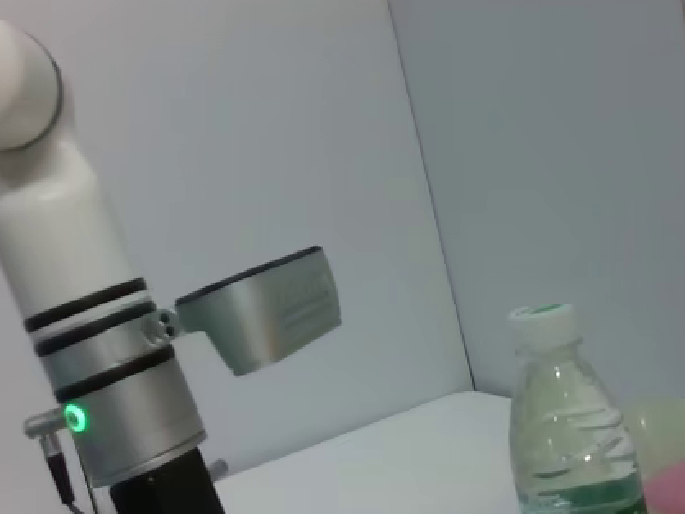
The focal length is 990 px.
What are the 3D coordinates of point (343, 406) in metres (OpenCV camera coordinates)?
(0.001, 0.150, 0.989)

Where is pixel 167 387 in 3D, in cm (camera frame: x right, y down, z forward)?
(-7.7, 5.7, 44.0)

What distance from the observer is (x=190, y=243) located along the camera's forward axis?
3.030ft

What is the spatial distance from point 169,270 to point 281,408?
0.172 m

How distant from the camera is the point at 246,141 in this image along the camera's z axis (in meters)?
0.946

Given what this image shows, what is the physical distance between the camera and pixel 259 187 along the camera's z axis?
37.50 inches

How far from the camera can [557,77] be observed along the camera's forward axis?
0.794m

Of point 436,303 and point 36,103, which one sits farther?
point 436,303

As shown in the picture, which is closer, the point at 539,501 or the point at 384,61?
the point at 539,501

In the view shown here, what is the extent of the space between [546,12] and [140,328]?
1.588 feet

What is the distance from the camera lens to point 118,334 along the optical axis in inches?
17.06

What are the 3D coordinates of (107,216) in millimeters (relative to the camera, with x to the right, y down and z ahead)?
(-106, -18, 455)

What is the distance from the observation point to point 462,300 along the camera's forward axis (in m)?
1.032

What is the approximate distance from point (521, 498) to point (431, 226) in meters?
0.582

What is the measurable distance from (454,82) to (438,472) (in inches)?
14.35

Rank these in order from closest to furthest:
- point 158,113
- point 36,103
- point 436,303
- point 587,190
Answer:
point 36,103 < point 587,190 < point 158,113 < point 436,303

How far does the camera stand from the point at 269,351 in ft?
1.483

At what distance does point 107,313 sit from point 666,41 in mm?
440

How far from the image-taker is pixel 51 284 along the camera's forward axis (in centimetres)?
43.2

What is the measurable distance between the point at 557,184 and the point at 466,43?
16.5 centimetres

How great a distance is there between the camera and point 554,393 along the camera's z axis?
1.482 feet

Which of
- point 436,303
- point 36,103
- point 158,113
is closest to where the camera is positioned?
point 36,103

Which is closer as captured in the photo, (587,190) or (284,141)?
(587,190)
